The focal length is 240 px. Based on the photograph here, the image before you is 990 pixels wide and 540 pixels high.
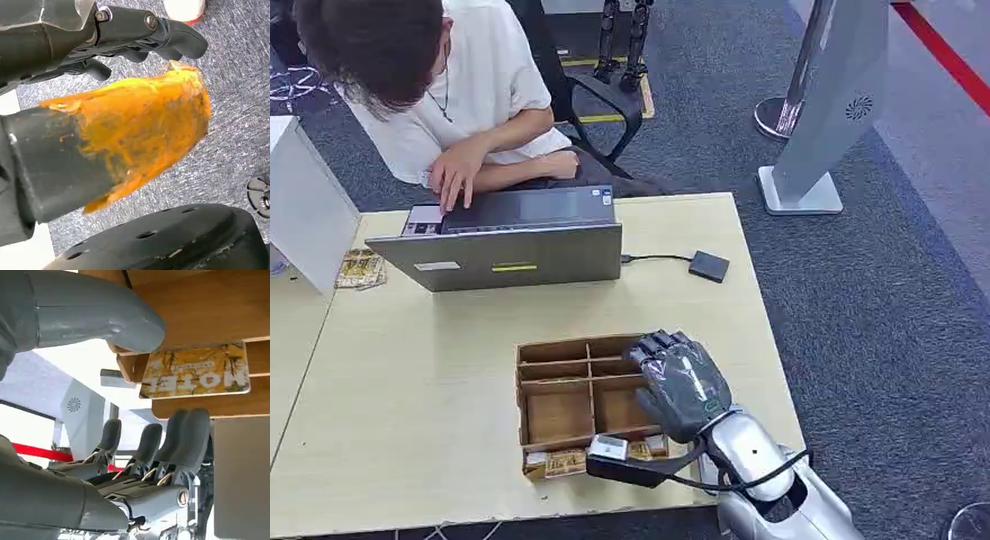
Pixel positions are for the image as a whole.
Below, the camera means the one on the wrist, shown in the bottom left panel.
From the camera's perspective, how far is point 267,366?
13.6 centimetres

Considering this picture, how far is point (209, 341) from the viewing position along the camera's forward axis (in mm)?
126

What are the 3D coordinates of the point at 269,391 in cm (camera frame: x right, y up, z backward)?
(9.3, 0.9, -15.9)

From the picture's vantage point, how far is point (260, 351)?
14.2 cm

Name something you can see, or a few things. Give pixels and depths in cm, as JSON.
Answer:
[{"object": "yellow-patterned card", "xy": [195, 370], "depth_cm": 11.9}]

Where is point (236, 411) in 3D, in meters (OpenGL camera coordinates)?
(0.070, -0.005, -0.160)

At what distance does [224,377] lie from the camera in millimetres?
110

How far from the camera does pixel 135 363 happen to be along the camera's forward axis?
16.8cm

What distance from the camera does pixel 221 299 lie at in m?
0.14

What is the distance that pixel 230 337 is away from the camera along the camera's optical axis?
0.12 meters

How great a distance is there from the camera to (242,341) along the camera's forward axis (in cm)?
12.1
